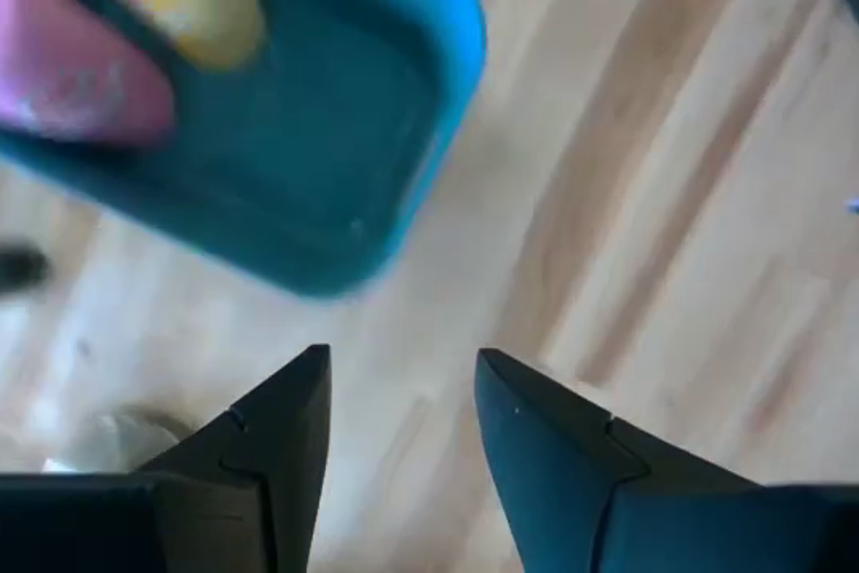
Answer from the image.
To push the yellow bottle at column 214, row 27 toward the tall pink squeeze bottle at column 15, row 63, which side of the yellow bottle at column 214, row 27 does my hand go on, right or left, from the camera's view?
Right.
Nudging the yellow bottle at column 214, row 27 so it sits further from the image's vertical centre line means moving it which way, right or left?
Left.
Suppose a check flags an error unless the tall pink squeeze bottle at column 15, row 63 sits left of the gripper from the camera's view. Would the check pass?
Yes.
